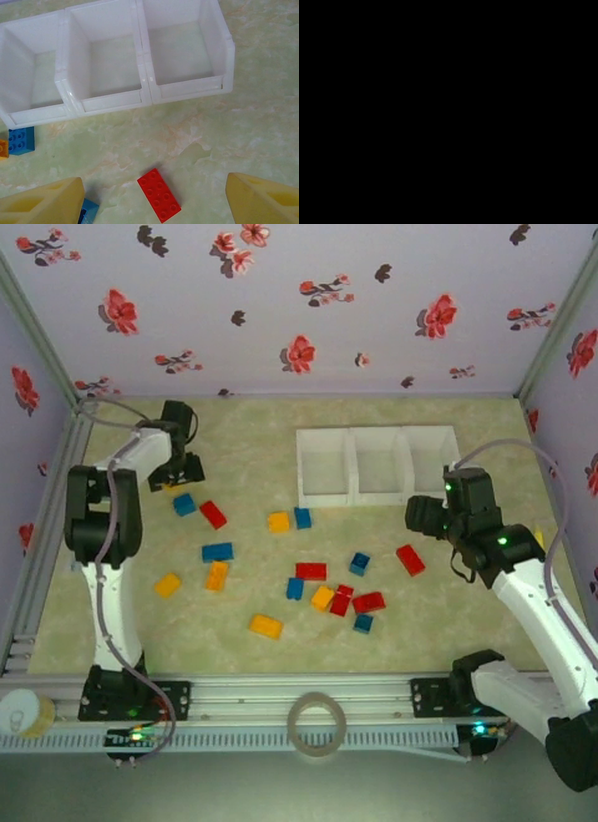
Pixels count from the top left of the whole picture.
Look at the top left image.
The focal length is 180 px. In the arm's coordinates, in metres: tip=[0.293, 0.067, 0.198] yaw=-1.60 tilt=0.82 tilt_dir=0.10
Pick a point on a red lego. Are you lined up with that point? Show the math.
Red lego: pixel (159, 194)
Where the gripper would land if it went straight down: (173, 183)
Offset right in the image: about -0.020 m
Offset up in the image: about -0.014 m
Image right, in the arm's axes = (cos(yaw), sin(yaw)) = (cos(-1.60), sin(-1.60)) = (-0.029, -1.000)
Image up, in the arm's axes = (-sin(yaw), cos(yaw)) = (1.000, -0.029)
Move = offset right * image right + offset up * image up = -0.020 * (-0.029, -1.000) + (-0.014) * (1.000, -0.029) = (-0.013, 0.020) m
Target = tip + move = (0.293, 0.067) + (-0.013, 0.020) = (0.280, 0.087) m
Distance to move = sqrt((-0.013)^2 + 0.020^2) = 0.024 m
Lined up (within 0.02 m)? 0.024 >= 0.02, so no
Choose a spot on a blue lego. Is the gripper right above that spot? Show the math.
Blue lego: pixel (21, 140)
Where the gripper would land if it went straight down: (173, 183)
Offset right in the image: about -0.247 m
Offset up in the image: about 0.072 m
Image right, in the arm's axes = (cos(yaw), sin(yaw)) = (cos(-1.60), sin(-1.60)) = (-0.029, -1.000)
Image up, in the arm's axes = (-sin(yaw), cos(yaw)) = (1.000, -0.029)
Move = offset right * image right + offset up * image up = -0.247 * (-0.029, -1.000) + 0.072 * (1.000, -0.029) = (0.079, 0.245) m
Target = tip + move = (0.293, 0.067) + (0.079, 0.245) = (0.372, 0.312) m
Distance to move = sqrt(0.079^2 + 0.245^2) = 0.257 m
Lined up (within 0.02 m)? 0.257 >= 0.02, so no
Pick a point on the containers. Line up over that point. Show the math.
Containers: pixel (145, 89)
Where the gripper would land if it went straight down: (173, 183)
Offset right in the image: about -0.029 m
Offset up in the image: about 0.128 m
Image right, in the arm's axes = (cos(yaw), sin(yaw)) = (cos(-1.60), sin(-1.60)) = (-0.029, -1.000)
Image up, in the arm's axes = (-sin(yaw), cos(yaw)) = (1.000, -0.029)
Move = offset right * image right + offset up * image up = -0.029 * (-0.029, -1.000) + 0.128 * (1.000, -0.029) = (0.129, 0.025) m
Target = tip + move = (0.293, 0.067) + (0.129, 0.025) = (0.422, 0.092) m
Distance to move = sqrt(0.129^2 + 0.025^2) = 0.131 m
Lined up before moving (within 0.02 m)? 0.131 >= 0.02, so no
